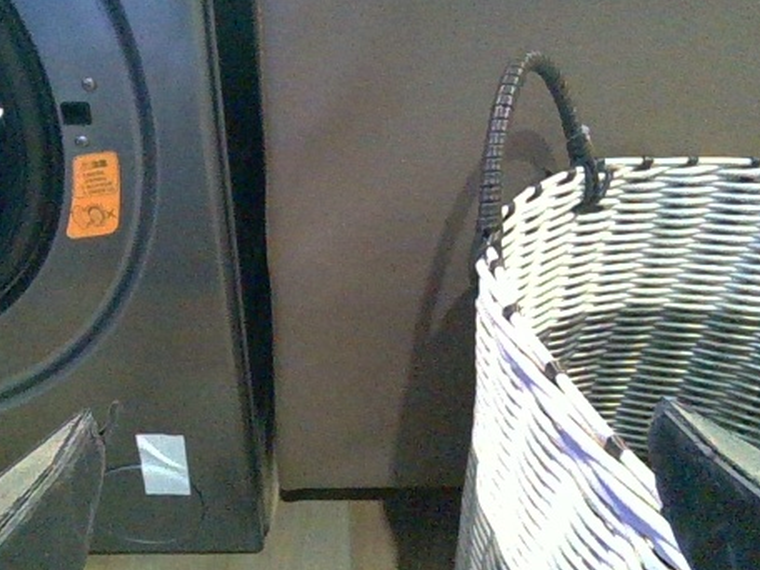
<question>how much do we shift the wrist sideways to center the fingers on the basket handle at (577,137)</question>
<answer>6.2 in right, approximately.</answer>
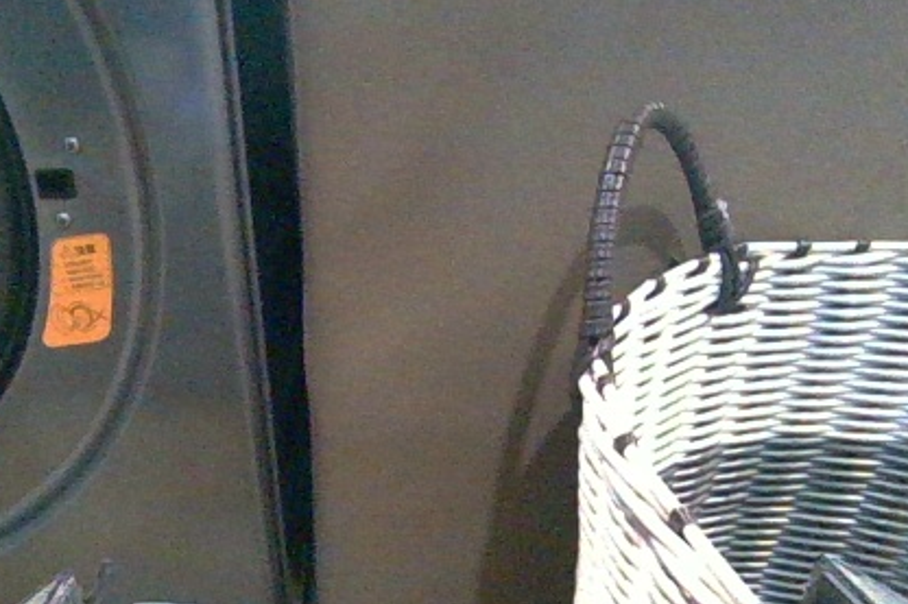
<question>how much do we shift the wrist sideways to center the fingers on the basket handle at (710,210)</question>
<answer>6.2 in right, approximately.</answer>
